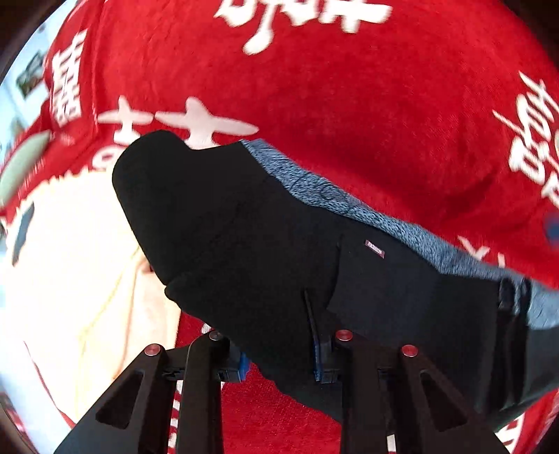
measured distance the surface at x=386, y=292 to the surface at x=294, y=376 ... 11.1 centimeters.
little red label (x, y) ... x=375, y=249
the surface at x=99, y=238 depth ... 18.6 centimeters.
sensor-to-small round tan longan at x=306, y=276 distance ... Not visible.
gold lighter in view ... No.
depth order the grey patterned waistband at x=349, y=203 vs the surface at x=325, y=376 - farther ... The grey patterned waistband at x=349, y=203.
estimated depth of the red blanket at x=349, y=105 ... 19.0 centimeters.
